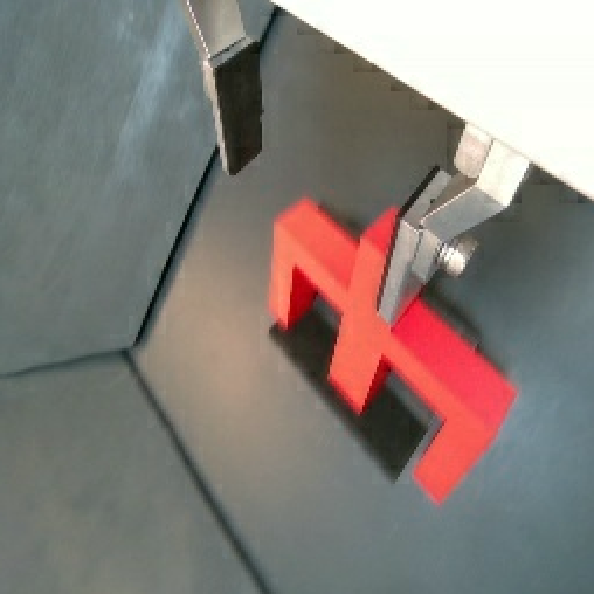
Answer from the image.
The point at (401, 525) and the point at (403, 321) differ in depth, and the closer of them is the point at (403, 321).
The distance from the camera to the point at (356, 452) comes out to 28 cm.
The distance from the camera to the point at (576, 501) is 22 cm.
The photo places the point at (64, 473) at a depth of 34 cm.
